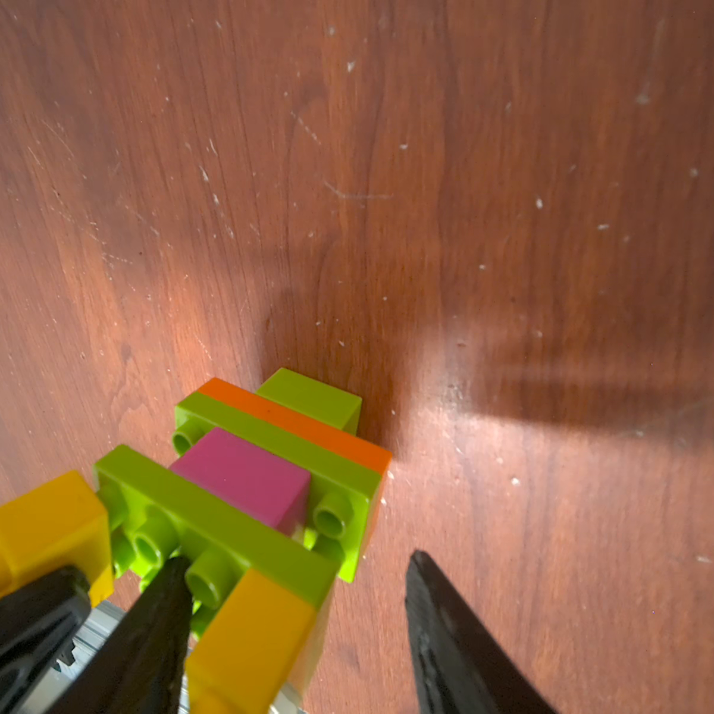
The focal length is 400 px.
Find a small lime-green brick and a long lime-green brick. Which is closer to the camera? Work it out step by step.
Small lime-green brick: pixel (292, 390), depth ~ 13.3 cm
Long lime-green brick: pixel (137, 482), depth ~ 9.2 cm
Depths: 9.2 < 13.3
Answer: long lime-green brick
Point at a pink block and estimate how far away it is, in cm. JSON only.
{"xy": [236, 469], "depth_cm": 10.0}
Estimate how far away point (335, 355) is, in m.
0.131
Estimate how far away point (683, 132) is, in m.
0.076
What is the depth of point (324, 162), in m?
0.110
